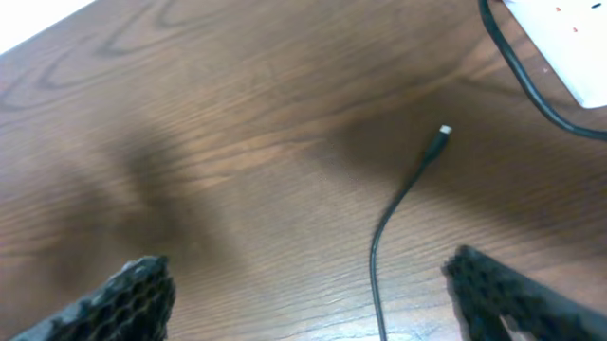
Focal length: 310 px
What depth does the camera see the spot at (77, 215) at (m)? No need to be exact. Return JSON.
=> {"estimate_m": 0.36}
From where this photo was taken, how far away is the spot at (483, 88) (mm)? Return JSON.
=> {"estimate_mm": 268}
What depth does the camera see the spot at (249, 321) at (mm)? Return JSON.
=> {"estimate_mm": 277}
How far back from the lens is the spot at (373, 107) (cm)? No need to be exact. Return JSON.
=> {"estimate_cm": 29}
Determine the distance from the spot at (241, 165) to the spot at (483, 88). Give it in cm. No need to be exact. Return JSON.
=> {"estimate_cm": 24}
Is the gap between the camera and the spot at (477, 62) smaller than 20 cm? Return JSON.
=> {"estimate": false}
